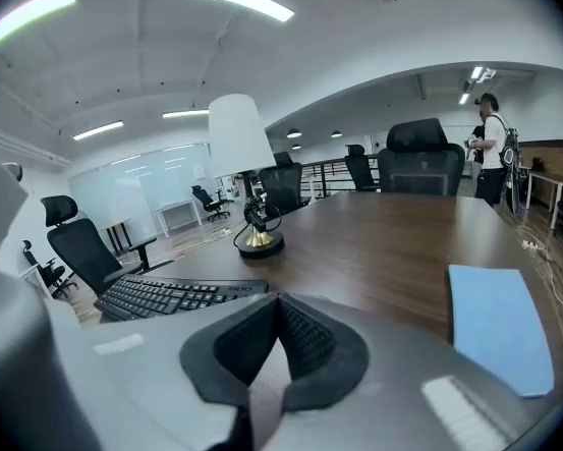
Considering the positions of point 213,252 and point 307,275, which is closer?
point 307,275

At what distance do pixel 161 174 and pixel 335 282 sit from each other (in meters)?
5.311

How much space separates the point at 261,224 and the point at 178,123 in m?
5.606

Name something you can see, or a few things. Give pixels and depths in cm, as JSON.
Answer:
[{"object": "keyboard", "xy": [172, 295], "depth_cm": 24.5}]

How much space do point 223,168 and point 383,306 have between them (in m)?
0.377

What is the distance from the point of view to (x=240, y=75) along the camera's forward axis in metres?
2.981

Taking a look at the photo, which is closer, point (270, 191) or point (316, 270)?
point (316, 270)

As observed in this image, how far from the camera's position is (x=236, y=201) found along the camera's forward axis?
6533mm

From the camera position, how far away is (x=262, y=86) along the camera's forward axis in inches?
120.98

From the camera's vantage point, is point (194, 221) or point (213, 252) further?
point (194, 221)

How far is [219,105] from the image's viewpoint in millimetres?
261

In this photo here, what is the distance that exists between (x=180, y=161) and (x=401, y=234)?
5427 mm

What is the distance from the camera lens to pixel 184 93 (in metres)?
2.740

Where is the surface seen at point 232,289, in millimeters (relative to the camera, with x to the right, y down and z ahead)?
(-85, 113, 253)

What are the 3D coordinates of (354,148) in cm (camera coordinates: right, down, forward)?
(100.3, -104.1, 182.0)

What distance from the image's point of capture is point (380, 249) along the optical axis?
31.1cm

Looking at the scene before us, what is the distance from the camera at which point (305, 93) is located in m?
2.438

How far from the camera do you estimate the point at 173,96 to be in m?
2.677
